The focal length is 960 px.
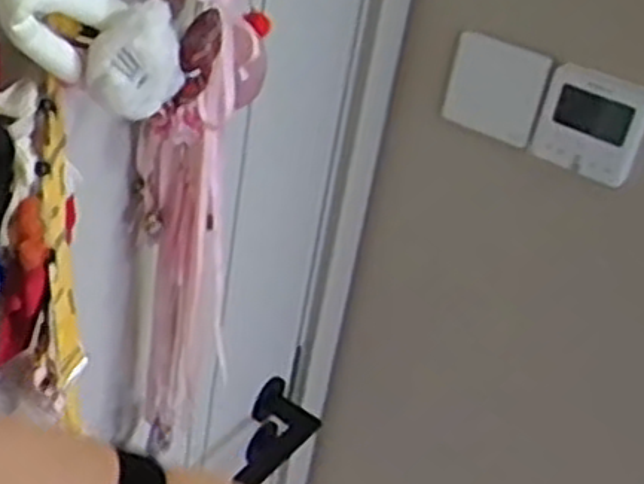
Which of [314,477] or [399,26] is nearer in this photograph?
[399,26]

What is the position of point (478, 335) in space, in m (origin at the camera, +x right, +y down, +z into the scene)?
(0.180, 0.108, 1.115)

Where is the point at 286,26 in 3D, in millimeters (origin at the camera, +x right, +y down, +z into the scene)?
(-32, -193, 860)

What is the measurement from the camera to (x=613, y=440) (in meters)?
1.154

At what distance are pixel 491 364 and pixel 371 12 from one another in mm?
478

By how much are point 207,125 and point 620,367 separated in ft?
2.177

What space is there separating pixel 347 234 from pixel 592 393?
0.348m

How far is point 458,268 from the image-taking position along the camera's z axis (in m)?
1.064

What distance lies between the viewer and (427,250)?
41.86 inches

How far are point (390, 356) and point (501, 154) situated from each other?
1.141ft

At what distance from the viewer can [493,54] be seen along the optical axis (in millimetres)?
883

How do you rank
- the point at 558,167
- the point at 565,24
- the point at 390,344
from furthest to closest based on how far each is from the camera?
the point at 390,344 > the point at 558,167 > the point at 565,24

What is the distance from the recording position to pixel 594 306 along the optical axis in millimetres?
1033

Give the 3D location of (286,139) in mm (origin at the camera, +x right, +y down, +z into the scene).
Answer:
(-35, -100, 940)

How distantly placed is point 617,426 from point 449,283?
0.894ft

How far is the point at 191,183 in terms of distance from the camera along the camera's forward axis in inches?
25.24

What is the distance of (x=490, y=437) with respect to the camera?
1.194m

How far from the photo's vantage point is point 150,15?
0.472 metres

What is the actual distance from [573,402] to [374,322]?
0.821 feet

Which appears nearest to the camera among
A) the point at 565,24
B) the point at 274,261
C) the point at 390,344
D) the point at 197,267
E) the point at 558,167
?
the point at 197,267

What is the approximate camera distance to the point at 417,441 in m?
1.214

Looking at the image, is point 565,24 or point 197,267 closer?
point 197,267

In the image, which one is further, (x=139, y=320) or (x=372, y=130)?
(x=372, y=130)
